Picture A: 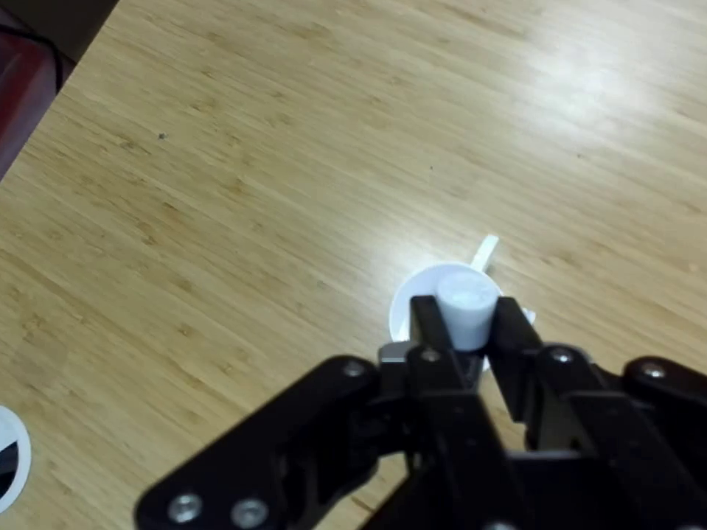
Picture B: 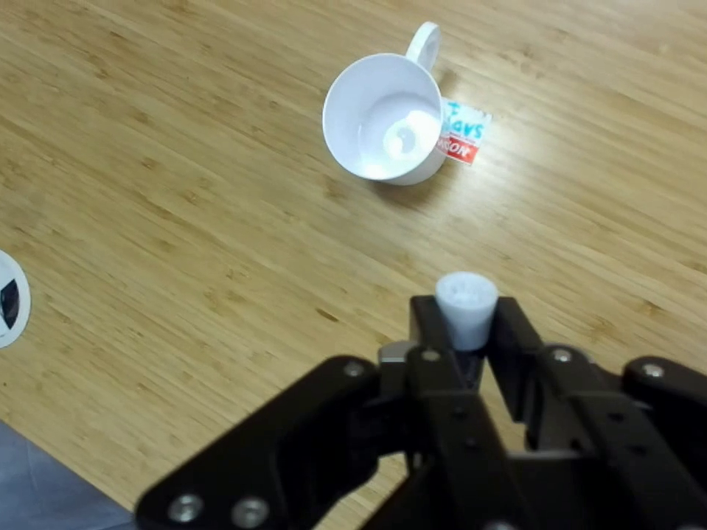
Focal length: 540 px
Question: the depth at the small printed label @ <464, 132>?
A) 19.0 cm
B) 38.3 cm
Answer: B)

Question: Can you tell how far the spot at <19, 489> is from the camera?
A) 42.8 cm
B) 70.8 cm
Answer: B)

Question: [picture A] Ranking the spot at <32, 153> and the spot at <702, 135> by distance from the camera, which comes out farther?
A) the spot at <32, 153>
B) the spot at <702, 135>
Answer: A)

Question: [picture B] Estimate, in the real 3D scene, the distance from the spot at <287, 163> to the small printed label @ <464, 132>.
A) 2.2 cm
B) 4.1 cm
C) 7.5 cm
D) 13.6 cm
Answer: D)

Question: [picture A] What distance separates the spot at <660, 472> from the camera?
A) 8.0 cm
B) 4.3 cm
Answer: A)

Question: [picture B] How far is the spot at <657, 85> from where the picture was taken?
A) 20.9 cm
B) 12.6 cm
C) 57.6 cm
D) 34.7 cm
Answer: D)

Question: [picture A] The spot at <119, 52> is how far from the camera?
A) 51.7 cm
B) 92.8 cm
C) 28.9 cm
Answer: A)

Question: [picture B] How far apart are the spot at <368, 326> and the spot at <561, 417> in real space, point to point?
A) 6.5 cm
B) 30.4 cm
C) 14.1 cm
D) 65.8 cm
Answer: B)

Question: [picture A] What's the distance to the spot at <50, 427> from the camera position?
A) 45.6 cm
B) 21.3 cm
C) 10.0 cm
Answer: A)

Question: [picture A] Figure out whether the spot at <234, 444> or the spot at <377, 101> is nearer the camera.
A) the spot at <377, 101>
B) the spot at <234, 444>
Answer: B)

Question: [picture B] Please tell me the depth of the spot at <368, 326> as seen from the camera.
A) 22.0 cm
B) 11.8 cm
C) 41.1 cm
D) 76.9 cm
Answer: C)

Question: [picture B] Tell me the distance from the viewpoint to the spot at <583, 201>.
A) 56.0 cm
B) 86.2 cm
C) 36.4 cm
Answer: C)

